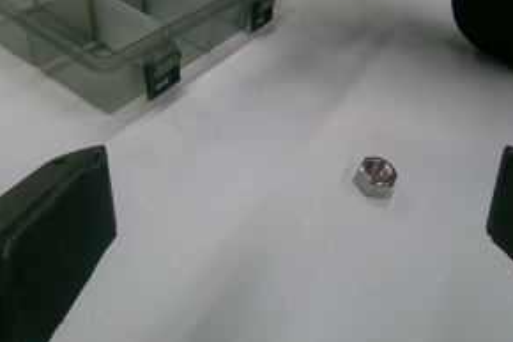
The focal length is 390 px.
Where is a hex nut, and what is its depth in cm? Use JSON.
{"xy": [375, 176], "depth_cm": 21.4}
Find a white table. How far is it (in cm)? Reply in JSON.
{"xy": [257, 295], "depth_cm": 17.0}
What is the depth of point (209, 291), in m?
0.168
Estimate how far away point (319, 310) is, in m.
0.170
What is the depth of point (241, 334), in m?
0.158
